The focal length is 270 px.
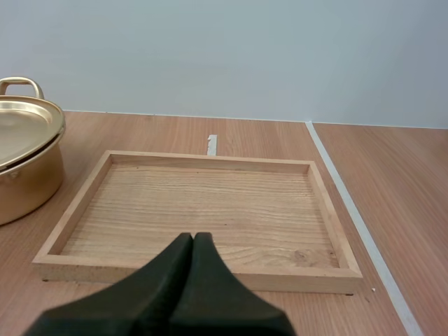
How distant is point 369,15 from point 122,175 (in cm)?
38.7

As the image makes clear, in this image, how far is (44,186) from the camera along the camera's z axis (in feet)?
0.91

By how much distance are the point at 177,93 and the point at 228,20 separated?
5.30 inches

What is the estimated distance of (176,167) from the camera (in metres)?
0.34

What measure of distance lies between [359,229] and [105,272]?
248 mm

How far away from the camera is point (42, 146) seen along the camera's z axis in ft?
0.82

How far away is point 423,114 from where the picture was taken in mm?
462

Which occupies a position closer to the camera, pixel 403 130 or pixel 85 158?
pixel 85 158

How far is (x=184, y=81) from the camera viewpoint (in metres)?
0.43

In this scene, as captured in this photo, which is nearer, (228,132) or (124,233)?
(124,233)

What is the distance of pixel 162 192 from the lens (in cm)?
30.2

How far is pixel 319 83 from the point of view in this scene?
1.409 feet

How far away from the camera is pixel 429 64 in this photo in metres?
0.41

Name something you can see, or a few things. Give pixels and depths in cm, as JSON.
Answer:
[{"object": "tray", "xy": [196, 217], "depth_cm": 27.6}]

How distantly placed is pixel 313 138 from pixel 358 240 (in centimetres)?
20.3

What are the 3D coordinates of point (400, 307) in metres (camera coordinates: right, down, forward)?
(0.142, 0.111, 0.218)

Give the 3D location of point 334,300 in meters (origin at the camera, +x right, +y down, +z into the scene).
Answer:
(0.089, 0.106, 0.220)

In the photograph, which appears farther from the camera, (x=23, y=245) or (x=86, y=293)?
(x=23, y=245)
